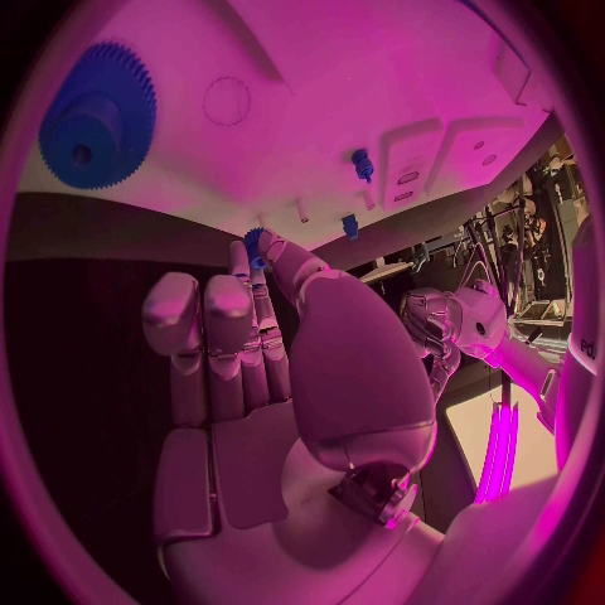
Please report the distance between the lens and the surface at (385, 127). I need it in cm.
8.6
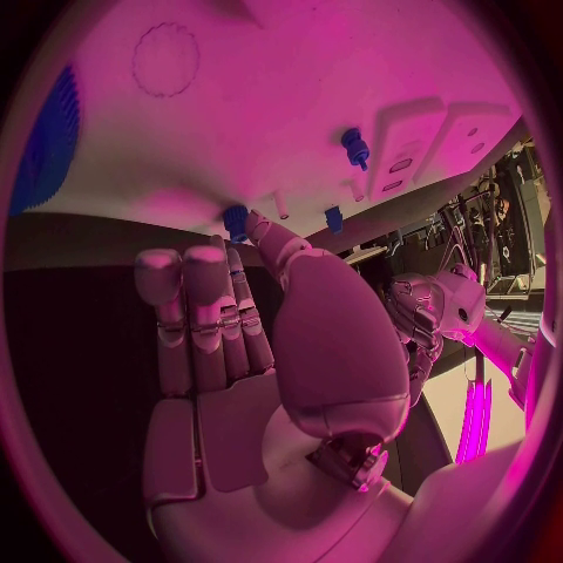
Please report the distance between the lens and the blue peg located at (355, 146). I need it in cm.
7.4
